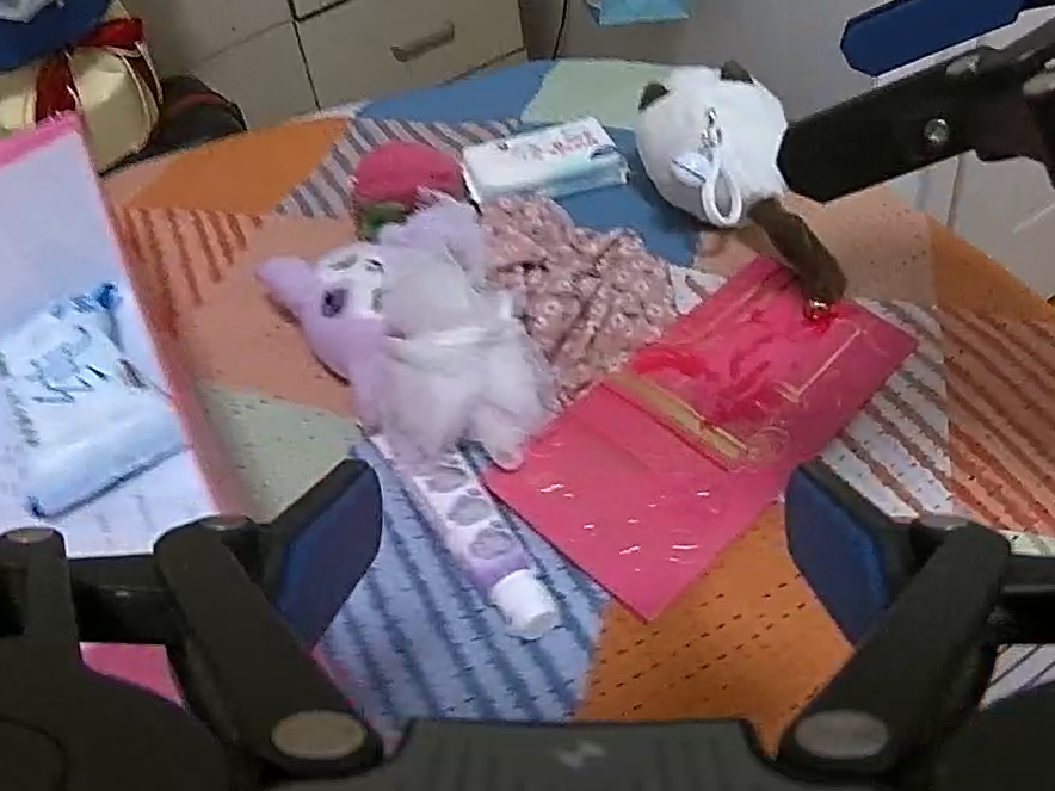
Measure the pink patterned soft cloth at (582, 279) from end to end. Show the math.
Real span ~ 8.5 cm
Edges: (535, 197), (628, 357)
Span in pixels = sqrt((628 - 535)**2 + (357 - 197)**2) = 185 px
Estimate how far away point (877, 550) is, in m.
0.103
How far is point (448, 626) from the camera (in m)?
0.294
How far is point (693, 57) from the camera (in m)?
1.025
